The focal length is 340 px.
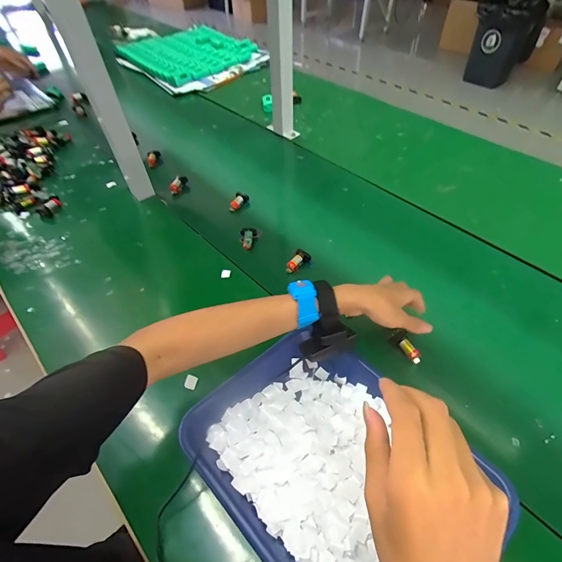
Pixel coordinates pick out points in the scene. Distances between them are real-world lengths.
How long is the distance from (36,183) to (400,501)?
95.7cm

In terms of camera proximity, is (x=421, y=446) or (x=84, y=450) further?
(x=84, y=450)

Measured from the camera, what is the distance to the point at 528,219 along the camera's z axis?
28.12 inches

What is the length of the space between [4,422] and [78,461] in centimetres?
8.3

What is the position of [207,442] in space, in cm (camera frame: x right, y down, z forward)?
(-9.2, 20.3, 41.8)

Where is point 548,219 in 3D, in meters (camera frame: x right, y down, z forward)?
(0.564, -0.128, 0.707)

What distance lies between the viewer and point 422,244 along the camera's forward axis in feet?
2.220

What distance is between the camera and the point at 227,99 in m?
1.094

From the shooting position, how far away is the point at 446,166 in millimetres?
842

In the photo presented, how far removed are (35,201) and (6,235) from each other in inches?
3.56

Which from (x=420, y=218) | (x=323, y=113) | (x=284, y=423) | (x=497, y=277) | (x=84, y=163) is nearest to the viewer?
(x=284, y=423)

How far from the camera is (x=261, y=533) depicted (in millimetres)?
343

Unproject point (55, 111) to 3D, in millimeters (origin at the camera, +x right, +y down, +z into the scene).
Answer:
(-666, -498, 1059)

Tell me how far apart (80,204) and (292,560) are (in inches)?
30.99

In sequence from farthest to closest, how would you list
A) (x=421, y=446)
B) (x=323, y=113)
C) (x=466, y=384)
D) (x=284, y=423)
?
1. (x=323, y=113)
2. (x=466, y=384)
3. (x=284, y=423)
4. (x=421, y=446)

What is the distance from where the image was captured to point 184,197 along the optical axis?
834 millimetres

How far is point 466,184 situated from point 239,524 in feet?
2.666

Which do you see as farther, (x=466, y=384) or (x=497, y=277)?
(x=497, y=277)

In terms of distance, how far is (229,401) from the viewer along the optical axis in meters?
0.448

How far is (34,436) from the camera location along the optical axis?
0.302 meters

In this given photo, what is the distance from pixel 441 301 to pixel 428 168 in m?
0.420

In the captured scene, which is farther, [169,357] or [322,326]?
[322,326]

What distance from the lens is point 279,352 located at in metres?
0.490
